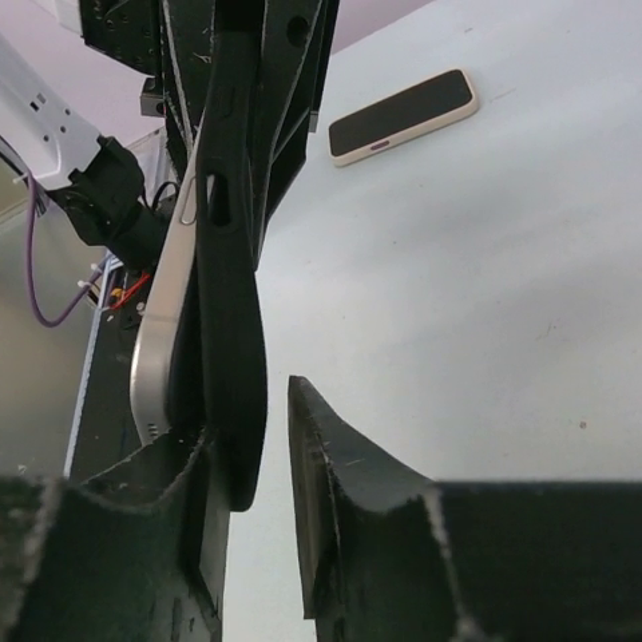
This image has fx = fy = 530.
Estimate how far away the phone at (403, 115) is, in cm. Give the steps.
Physical size ≈ 14.7 cm
Edges: (331, 145), (472, 88)
Size in pixels = √((472 − 331)² + (145 − 88)²) = 152 px
Depth = focal length × physical size / size in pixels = 530 × 14.7 / 152 = 51.3 cm
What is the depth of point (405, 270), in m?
0.432
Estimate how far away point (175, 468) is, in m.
0.082
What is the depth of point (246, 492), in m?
0.116
